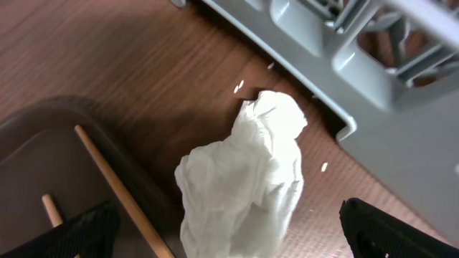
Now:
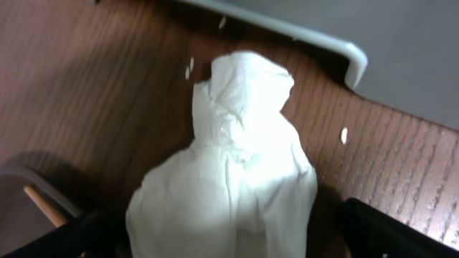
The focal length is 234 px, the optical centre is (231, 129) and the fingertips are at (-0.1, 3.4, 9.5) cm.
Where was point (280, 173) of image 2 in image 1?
[284, 176]
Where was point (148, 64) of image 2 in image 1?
[207, 70]
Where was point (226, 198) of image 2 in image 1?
[253, 180]
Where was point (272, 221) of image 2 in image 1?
[273, 204]
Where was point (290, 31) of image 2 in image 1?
[314, 90]
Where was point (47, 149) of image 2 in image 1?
[99, 100]
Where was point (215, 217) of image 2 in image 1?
[243, 189]
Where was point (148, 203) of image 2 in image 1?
[196, 167]
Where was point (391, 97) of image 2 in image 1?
[364, 156]
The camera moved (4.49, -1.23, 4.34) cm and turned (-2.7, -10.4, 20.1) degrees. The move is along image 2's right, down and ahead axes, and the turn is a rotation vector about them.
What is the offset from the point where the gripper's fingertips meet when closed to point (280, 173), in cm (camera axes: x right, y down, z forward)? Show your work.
Same point in image 1: (284, 176)
Lens distortion: small
With the camera's turn undone = (284, 176) rotated by (2.7, 10.4, -20.1) degrees = (342, 138)
Parallax in x = 342 - 280 = 62 px
Pixels from centre = 342 - 231 = 111 px
Depth = (focal length × move right - pixels from centre × move ahead) / parallax = (234 × 4.49 - 111 × 4.34) / 62 = (1050.66 - 481.74) / 62 = 568.92 / 62 = 9.2 cm
Right of the camera = (x - centre x) × depth / focal length = (280 - 231) × 9.2 / 234 = 1.9 cm
Down from the camera = (y - centre y) × depth / focal length = (173 - 129) × 9.2 / 234 = 1.7 cm
Offset = (right, down, depth) - fingertips = (1.9, 1.7, 9.2) - (-0.1, 3.4, 9.5) = (2.0, -1.7, -0.3) cm
Would closing now pinch that exact spot? maybe
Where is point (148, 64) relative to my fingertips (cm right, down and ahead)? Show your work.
Same point in image 1: (207, 70)
Lens distortion: small
With the camera's turn undone = (207, 70) rotated by (2.7, 10.4, -20.1) degrees = (228, 64)
Parallax in x = 228 - 148 = 80 px
Pixels from centre = 228 - 231 = -3 px
Depth = (focal length × move right - pixels from centre × move ahead) / parallax = (234 × 4.49 - (-3) × 4.34) / 80 = (1050.66 - (-13.02)) / 80 = 1063.68 / 80 = 13.3 cm
Right of the camera = (x - centre x) × depth / focal length = (148 - 231) × 13.3 / 234 = -4.7 cm
Down from the camera = (y - centre y) × depth / focal length = (64 - 129) × 13.3 / 234 = -3.7 cm
Offset = (right, down, depth) - fingertips = (-4.7, -3.7, 13.3) - (-0.1, 3.4, 9.5) = (-4.6, -7.1, 3.8) cm
Would closing now pinch that exact spot? no
